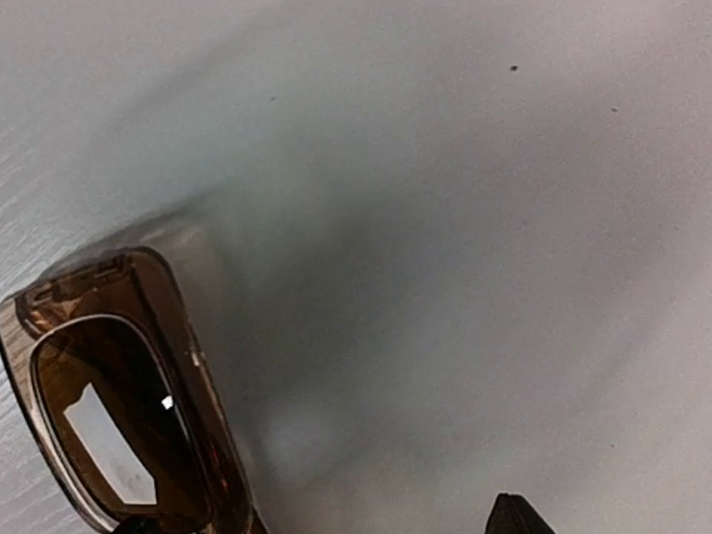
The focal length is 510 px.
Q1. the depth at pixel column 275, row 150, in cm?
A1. Maybe 11.2 centimetres.

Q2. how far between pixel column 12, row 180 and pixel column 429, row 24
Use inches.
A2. 4.2 inches

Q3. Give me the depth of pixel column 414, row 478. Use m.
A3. I'd estimate 0.138 metres.

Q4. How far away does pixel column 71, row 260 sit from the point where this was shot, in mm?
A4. I'd say 103 millimetres.

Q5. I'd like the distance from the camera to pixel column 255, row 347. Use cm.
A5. The depth is 11.8 centimetres.

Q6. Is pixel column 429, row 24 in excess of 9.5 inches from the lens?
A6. no

